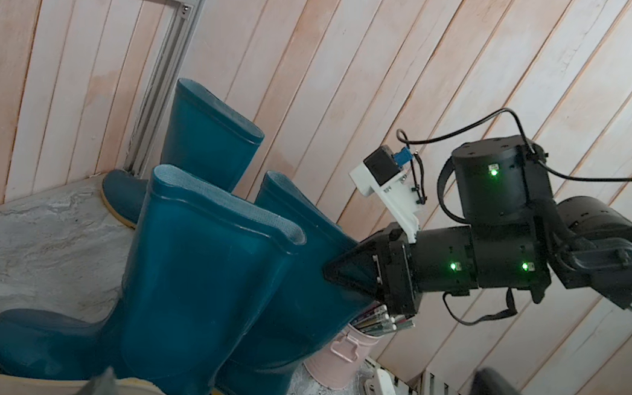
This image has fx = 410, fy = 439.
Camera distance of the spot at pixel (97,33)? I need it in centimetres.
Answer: 61.1 centimeters
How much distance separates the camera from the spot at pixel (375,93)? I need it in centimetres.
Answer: 71.8 centimeters
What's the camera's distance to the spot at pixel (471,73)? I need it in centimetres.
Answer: 67.1 centimeters
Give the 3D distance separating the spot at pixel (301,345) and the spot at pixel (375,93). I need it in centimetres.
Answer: 42.9 centimeters
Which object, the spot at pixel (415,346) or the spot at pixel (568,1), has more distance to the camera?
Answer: the spot at pixel (415,346)
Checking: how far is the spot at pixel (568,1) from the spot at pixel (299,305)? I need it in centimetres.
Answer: 57.7 centimeters
